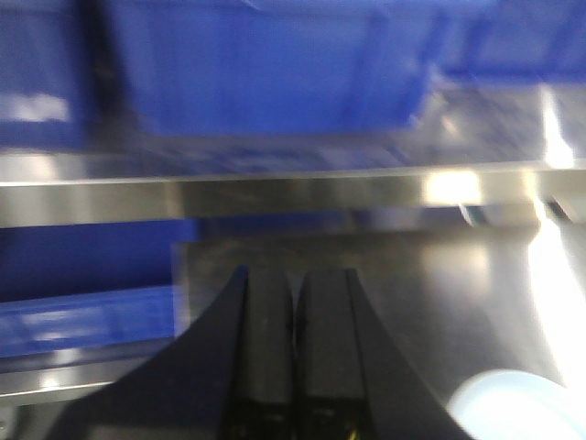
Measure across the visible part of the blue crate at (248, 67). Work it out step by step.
Actual span ≈ 33.1 cm
Edge pixels: (122, 67), (434, 67)
Span in the image = 434 - 122 = 312 px
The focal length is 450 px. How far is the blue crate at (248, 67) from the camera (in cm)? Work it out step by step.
Depth = focal length * actual span / span in the image = 450 * 33.1 / 312 = 47.7 cm
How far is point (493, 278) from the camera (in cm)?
53.0
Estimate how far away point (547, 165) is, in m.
0.52
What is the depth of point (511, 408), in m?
0.43
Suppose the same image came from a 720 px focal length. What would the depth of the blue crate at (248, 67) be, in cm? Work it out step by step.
Depth = focal length * actual span / span in the image = 720 * 33.1 / 312 = 76.4 cm
